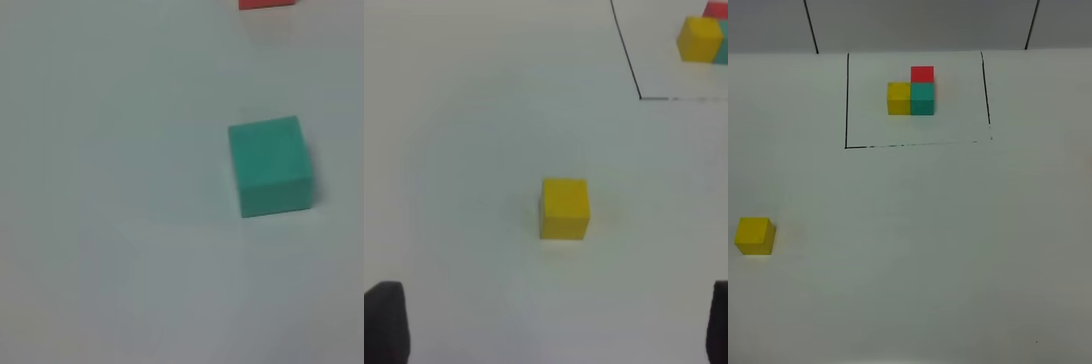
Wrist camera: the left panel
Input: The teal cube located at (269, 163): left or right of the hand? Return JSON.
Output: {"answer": "right"}
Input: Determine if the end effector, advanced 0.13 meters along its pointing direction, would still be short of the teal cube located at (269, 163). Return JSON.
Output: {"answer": true}
